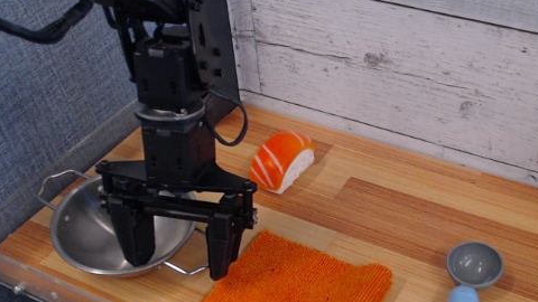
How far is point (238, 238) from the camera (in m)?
0.445
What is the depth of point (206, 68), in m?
0.385
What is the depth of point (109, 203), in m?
0.422
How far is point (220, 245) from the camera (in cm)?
42.1
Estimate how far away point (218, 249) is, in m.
0.424
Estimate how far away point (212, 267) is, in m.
0.433
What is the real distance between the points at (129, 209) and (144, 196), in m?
0.014
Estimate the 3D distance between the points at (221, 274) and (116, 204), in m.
0.078
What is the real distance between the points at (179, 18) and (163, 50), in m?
0.026
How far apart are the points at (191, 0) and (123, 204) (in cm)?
13.5
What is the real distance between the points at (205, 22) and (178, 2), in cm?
3.1
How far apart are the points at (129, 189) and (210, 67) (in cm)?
9.5
